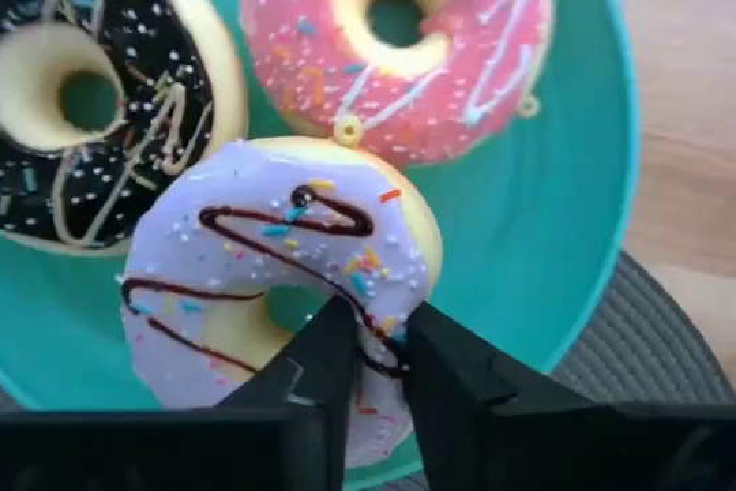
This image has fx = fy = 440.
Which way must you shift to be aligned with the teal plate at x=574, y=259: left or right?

right

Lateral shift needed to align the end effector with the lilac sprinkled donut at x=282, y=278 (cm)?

left 2.3 centimeters

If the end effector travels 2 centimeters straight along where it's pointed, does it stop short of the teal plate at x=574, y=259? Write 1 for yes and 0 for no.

1

